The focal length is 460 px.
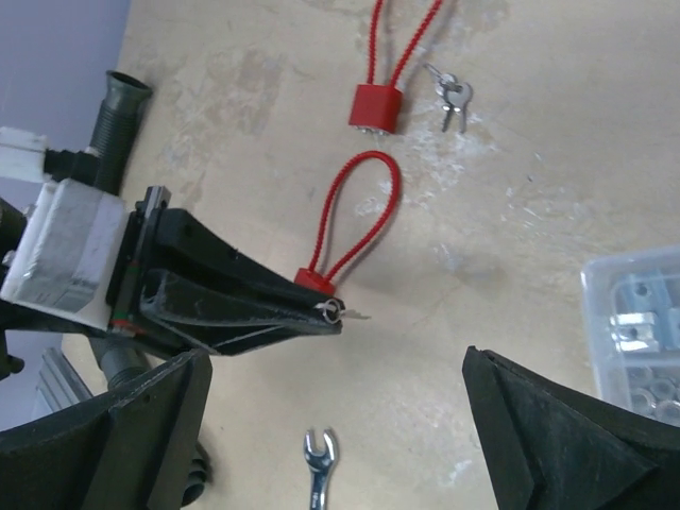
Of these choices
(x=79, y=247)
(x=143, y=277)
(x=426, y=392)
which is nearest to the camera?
(x=79, y=247)

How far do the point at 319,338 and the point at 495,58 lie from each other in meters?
0.239

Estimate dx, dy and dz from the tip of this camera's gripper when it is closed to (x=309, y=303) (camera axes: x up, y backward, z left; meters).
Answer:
(-0.001, -0.128, 0.018)

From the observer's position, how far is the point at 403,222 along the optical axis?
330 millimetres

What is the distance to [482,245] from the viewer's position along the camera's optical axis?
28.9 cm

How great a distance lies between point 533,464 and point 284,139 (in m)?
0.372

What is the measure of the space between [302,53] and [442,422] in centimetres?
32.9

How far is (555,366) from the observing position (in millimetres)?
256

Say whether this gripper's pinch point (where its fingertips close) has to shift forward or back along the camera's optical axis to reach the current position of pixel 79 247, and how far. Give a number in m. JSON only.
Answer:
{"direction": "forward", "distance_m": 0.024}

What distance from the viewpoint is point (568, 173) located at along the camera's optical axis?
0.848 ft

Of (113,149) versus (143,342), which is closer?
(143,342)

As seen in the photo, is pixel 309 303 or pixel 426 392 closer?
pixel 309 303

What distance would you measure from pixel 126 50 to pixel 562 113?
2.080ft

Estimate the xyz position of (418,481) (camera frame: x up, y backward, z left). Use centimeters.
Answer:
(-15.2, -30.5, -5.2)

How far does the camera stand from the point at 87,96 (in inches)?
27.56

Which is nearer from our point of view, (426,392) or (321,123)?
(426,392)

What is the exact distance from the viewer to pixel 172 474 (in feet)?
0.371

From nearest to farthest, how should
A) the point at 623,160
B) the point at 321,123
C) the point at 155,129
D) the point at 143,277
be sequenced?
the point at 143,277 < the point at 623,160 < the point at 321,123 < the point at 155,129

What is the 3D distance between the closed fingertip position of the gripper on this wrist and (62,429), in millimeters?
84

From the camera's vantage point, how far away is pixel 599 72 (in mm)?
252

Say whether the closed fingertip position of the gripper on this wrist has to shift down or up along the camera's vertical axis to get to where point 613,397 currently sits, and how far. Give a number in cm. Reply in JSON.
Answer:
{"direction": "down", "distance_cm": 3.6}

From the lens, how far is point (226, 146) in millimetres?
483

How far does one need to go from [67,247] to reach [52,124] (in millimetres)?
634

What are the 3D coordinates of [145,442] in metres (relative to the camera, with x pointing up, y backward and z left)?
(-0.040, -0.098, 0.042)

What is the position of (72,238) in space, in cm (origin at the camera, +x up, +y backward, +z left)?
(0.6, -17.1, 9.9)

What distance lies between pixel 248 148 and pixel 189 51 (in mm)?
187

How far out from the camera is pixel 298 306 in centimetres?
27.2
